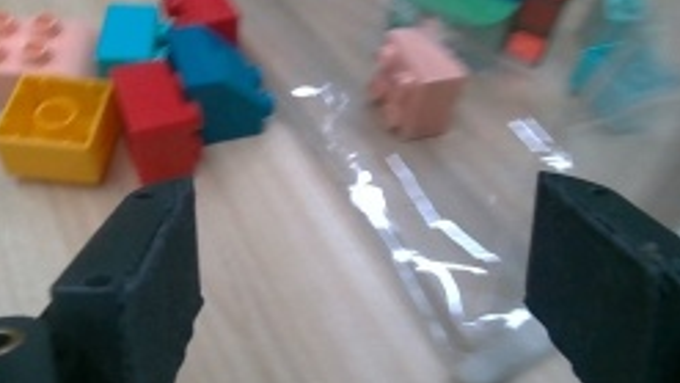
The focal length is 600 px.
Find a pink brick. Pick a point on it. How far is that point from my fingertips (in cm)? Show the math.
Where the fingertips would meet: at (363, 209), depth ≈ 11.2 cm
Pink brick: at (417, 81), depth ≈ 21.7 cm
Ahead = object depth - fingertip depth = 21.7 - 11.2 = 10.5 cm
Right of the fingertips ≈ 2.8 cm
Down from the fingertips ≈ -4.0 cm
Straight-line distance = sqrt(ahead^2 + right^2 + down^2) = sqrt(10.5^2 + 2.8^2 + (-4.0)^2) = 11.6 cm
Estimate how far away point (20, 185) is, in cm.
20.7
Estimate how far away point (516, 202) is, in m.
0.226
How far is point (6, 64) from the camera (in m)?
0.216
